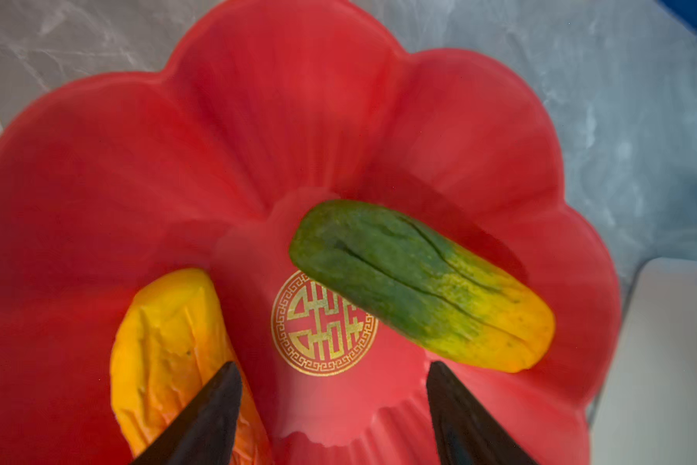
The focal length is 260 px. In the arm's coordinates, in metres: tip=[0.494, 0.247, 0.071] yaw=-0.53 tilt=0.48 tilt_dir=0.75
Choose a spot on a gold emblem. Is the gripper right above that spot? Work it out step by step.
Gold emblem: pixel (324, 332)
Where the gripper would land: (321, 322)
Offset right in the image ≈ 0.002 m
Offset up in the image ≈ -0.006 m
Image right, in the arm's axes = (cos(yaw), sin(yaw)) = (cos(-0.53), sin(-0.53)) = (0.863, -0.506)
Image up, in the arm's axes = (-sin(yaw), cos(yaw)) = (0.506, 0.863)
Move = offset right · image right + offset up · image up = 0.002 · (0.863, -0.506) + (-0.006) · (0.506, 0.863) = (-0.001, -0.006) m
Goal = tip + move = (0.494, 0.247) + (-0.001, -0.006) = (0.493, 0.241) m
Distance to move = √((-0.001)² + (-0.006)²) = 0.006 m
Lined up (within 0.02 m)? 0.006 < 0.02, so yes
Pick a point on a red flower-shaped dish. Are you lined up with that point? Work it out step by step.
Red flower-shaped dish: pixel (148, 173)
Where the gripper would land: (321, 322)
Offset right in the image ≈ -0.071 m
Offset up in the image ≈ 0.070 m
Image right, in the arm's axes = (cos(yaw), sin(yaw)) = (cos(-0.53), sin(-0.53)) = (0.863, -0.506)
Image up, in the arm's axes = (-sin(yaw), cos(yaw)) = (0.506, 0.863)
Move = offset right · image right + offset up · image up = -0.071 · (0.863, -0.506) + 0.070 · (0.506, 0.863) = (-0.026, 0.096) m
Goal = tip + move = (0.494, 0.247) + (-0.026, 0.096) = (0.468, 0.343) m
Distance to move = √((-0.026)² + 0.096²) = 0.099 m
Lined up (within 0.02 m)? 0.099 ≥ 0.02, so no
